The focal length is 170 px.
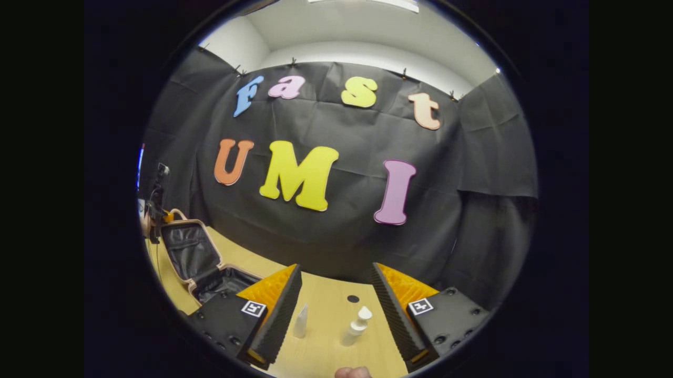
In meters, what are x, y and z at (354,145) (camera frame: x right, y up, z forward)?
(0.101, 0.321, 0.776)

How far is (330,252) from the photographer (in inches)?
33.06

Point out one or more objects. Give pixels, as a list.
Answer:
- white tube (300, 321)
- white pump bottle (356, 326)
- wooden table (326, 305)

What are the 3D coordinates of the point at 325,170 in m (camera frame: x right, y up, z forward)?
(-0.039, 0.183, 0.798)

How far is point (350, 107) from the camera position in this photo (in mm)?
766

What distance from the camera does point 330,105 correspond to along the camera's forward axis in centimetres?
77.3

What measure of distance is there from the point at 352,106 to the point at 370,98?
0.13m

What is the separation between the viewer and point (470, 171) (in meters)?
0.72

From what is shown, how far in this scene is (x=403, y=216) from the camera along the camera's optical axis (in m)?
0.77

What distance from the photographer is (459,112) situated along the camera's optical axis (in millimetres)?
725

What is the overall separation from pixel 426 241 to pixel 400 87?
100.6 centimetres

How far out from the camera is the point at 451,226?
75.9cm

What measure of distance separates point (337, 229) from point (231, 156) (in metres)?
0.79

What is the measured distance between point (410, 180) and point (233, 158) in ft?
3.21

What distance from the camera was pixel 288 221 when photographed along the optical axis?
0.84m
